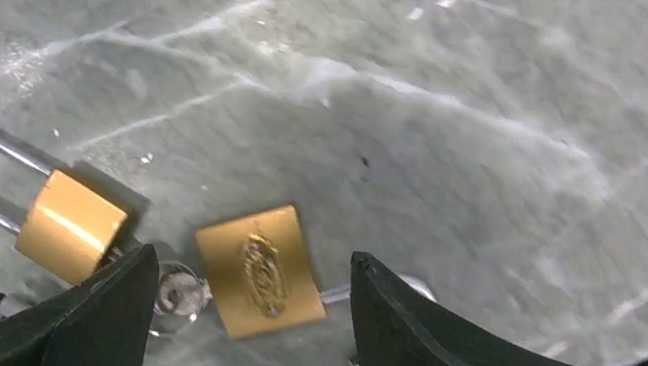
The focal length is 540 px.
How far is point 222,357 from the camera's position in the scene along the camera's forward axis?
172mm

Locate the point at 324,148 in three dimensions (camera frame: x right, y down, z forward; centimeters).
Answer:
(-0.1, -1.0, 16.3)

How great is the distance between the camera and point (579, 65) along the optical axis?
0.16 meters

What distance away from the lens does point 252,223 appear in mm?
159

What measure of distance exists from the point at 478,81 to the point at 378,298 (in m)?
0.08

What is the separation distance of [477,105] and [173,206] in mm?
96

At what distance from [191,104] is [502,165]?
9.5cm

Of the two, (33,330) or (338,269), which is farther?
(338,269)

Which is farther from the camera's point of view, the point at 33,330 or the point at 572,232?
the point at 572,232

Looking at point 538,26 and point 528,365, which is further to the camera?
point 538,26

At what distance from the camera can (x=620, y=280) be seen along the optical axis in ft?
0.56

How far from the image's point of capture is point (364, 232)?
0.17 metres

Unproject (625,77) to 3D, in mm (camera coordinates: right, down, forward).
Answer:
(85, -30, 162)

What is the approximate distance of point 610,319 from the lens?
0.569 ft

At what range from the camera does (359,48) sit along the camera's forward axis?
0.519 ft

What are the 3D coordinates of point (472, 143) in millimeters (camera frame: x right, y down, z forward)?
(43, -12, 164)

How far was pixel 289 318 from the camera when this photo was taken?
16.3 cm

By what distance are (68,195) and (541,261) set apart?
0.472 feet

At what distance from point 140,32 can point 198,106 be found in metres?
0.03

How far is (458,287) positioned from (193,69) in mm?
105

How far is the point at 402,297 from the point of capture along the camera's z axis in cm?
10.7
